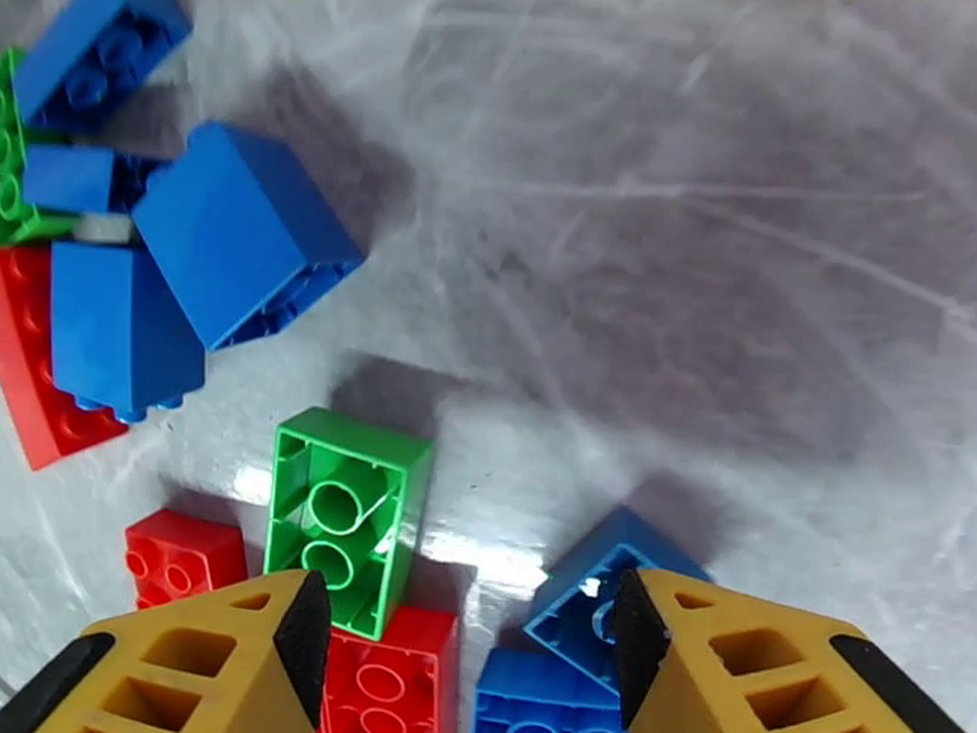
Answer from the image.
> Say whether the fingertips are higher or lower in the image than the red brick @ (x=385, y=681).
The fingertips are higher in the image.
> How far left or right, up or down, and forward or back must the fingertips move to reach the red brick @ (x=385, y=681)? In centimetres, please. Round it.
Move 2 centimeters to the left, 7 centimeters down and 2 centimeters forward.
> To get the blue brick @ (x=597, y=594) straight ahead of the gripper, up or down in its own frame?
To aim directly at the blue brick @ (x=597, y=594), the end effector must shift, in its own frame, down.
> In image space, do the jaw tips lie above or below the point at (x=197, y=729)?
The jaw tips appear above the point at (x=197, y=729) in the 2D image.
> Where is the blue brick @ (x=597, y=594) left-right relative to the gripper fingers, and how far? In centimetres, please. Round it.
That's 3 centimeters to the right.
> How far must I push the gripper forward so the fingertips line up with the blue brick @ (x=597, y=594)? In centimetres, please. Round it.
That'd be 2 centimeters.
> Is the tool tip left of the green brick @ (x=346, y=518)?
nope
